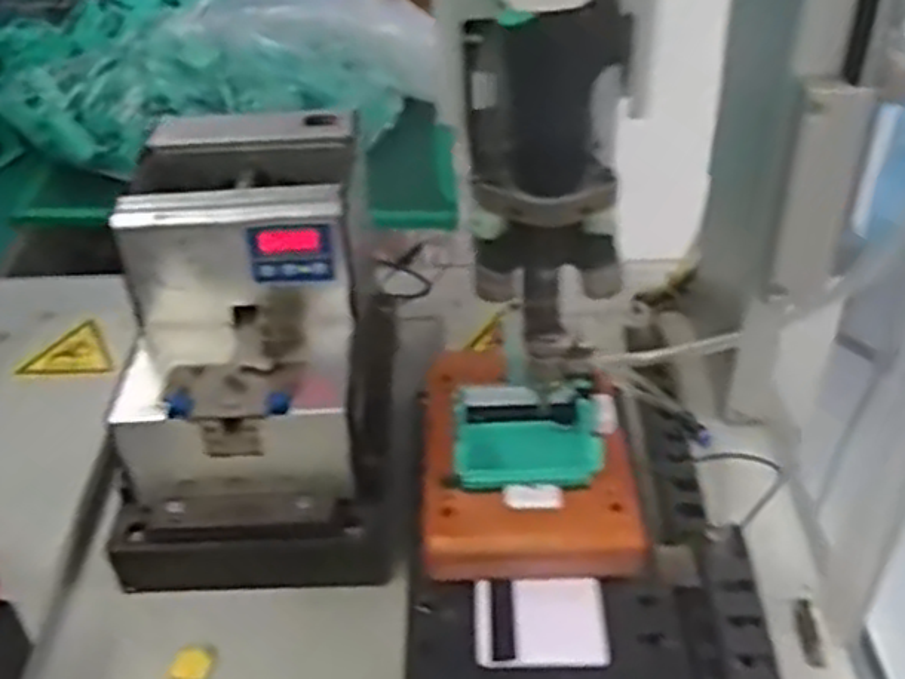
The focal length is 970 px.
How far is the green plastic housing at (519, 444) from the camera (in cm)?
47.8
